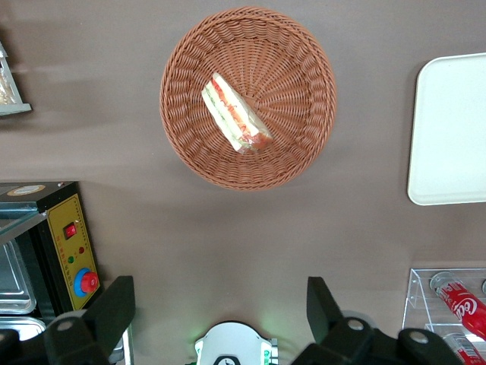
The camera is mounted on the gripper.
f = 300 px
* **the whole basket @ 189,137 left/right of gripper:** left
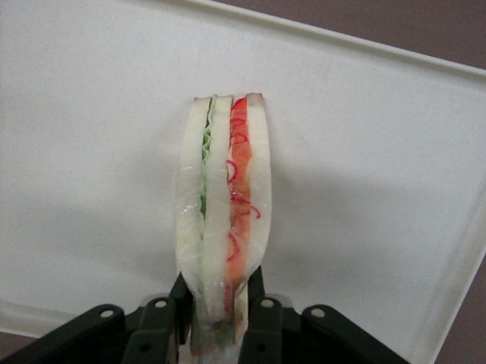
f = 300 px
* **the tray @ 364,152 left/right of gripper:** right
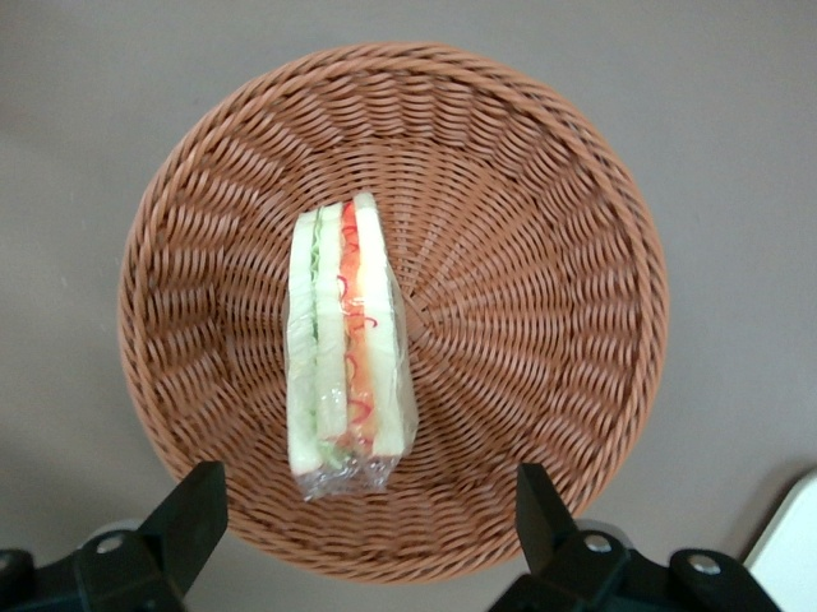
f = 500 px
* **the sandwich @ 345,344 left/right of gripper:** left
